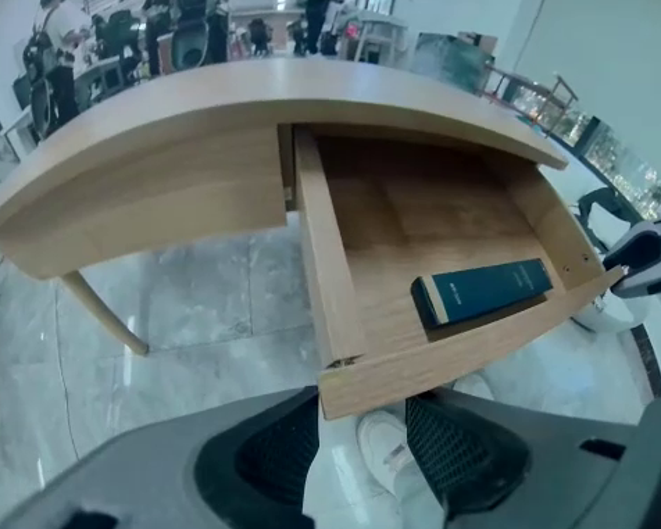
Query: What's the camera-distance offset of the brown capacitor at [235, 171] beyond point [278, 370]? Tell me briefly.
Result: I can't spot any brown capacitor.
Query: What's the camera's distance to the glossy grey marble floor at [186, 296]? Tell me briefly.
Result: Close to 51.6 cm.
